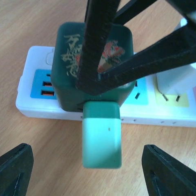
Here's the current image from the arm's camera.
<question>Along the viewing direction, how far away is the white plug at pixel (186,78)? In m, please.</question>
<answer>0.130 m</answer>
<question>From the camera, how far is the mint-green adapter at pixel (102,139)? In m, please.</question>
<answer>0.105 m</answer>
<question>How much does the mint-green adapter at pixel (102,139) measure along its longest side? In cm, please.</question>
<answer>4.4 cm</answer>
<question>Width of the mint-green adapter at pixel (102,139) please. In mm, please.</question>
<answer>26 mm</answer>
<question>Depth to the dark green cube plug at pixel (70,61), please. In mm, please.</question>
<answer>105 mm</answer>
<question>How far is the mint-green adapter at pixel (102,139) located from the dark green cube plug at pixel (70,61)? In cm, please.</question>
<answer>5.6 cm</answer>
